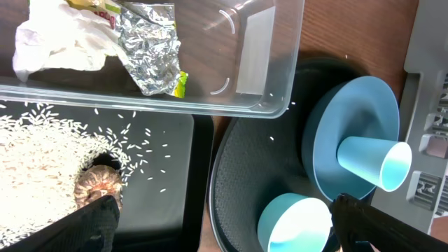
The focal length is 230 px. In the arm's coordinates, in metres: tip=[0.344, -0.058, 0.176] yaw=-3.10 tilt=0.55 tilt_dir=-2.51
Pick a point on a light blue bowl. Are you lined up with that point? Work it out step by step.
Light blue bowl: pixel (355, 111)
Spot straight below the gripper: (151, 132)
Offset right in the image ≈ 0.342 m
Offset up in the image ≈ 0.012 m
Image right, in the arm's axes = (cos(yaw), sin(yaw)) = (cos(-3.10), sin(-3.10)) = (-0.999, -0.042)
Image up, in the arm's axes = (-sin(yaw), cos(yaw)) = (0.042, -0.999)
Move = offset right × image right + offset up × image up = 0.342 × (-0.999, -0.042) + 0.012 × (0.042, -0.999) = (-0.341, -0.026) m
Target = tip + move = (0.344, -0.058) + (-0.341, -0.026) = (0.003, -0.084) m
Length of the move = √((-0.341)² + (-0.026)²) = 0.342 m
Lined up (within 0.02 m)? 0.342 ≥ 0.02, so no
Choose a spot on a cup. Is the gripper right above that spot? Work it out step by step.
Cup: pixel (376, 158)
Spot straight below the gripper: (151, 132)
Offset right in the image ≈ 0.297 m
Offset up in the image ≈ -0.047 m
Image right, in the arm's axes = (cos(yaw), sin(yaw)) = (cos(-3.10), sin(-3.10)) = (-0.999, -0.042)
Image up, in the arm's axes = (-sin(yaw), cos(yaw)) = (0.042, -0.999)
Move = offset right × image right + offset up × image up = 0.297 × (-0.999, -0.042) + (-0.047) × (0.042, -0.999) = (-0.299, 0.034) m
Target = tip + move = (0.344, -0.058) + (-0.299, 0.034) = (0.045, -0.024) m
Length of the move = √((-0.299)² + 0.034²) = 0.301 m
Lined up (within 0.02 m)? 0.301 ≥ 0.02, so no
